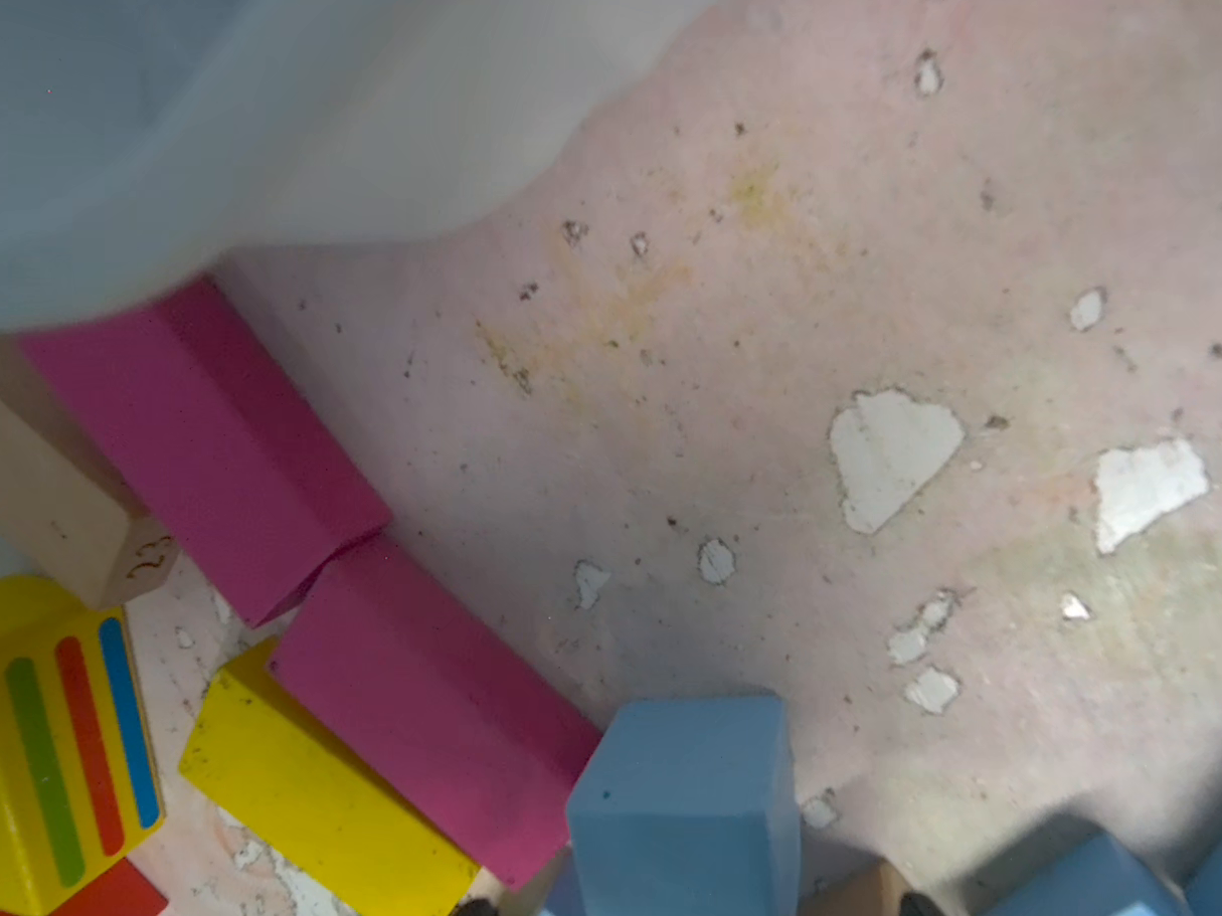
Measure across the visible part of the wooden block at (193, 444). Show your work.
True span ≈ 3.2 cm
Opposite edges: (135, 490), (284, 374)
Apparent span = √((284 − 135)² + (490 − 374)²) = 189 px
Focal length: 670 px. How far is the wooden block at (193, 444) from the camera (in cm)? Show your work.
Distance = focal length × true span / apparent span = 670 × 3.2 / 189 = 11.3 cm
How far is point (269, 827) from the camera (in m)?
0.13
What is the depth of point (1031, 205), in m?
0.09
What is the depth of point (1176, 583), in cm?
9.5
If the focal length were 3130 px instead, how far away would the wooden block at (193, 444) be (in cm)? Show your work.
Distance = focal length × true span / apparent span = 3130 × 3.2 / 189 = 53.0 cm
